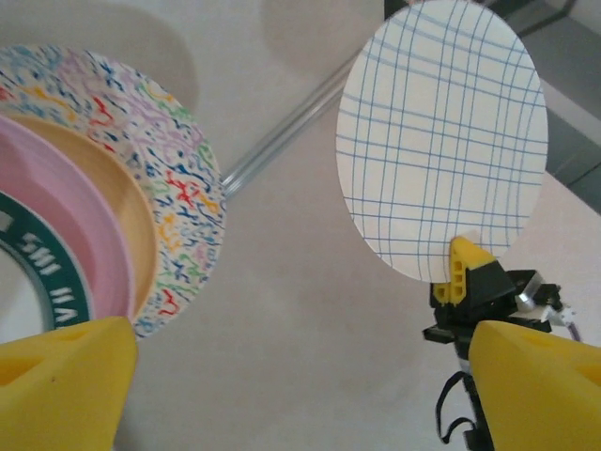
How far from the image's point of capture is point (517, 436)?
75 millimetres

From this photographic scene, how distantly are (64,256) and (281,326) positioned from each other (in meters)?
0.541

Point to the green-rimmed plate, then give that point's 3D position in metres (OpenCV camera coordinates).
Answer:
(23, 255), at (-0.154, 0.018, 0.204)

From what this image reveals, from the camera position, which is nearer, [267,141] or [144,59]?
[144,59]

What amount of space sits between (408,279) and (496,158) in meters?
0.343

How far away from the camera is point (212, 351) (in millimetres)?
733

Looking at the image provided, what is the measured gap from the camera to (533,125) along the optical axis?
365 mm

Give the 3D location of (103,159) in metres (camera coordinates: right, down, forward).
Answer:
(-0.148, -0.049, 0.276)

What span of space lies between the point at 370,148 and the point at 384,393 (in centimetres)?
49.2

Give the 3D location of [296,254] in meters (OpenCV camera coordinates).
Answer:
(-0.006, 0.060, 0.725)

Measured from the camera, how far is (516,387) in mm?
75

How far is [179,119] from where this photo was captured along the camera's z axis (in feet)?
1.019

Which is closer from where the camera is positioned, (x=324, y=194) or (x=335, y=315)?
(x=335, y=315)

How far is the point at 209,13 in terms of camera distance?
0.455 metres

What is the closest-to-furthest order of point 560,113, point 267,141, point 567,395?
point 567,395 → point 267,141 → point 560,113

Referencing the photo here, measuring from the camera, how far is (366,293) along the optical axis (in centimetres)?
67.8

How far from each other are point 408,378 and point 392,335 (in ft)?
0.244

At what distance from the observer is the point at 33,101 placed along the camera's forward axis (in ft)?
0.944
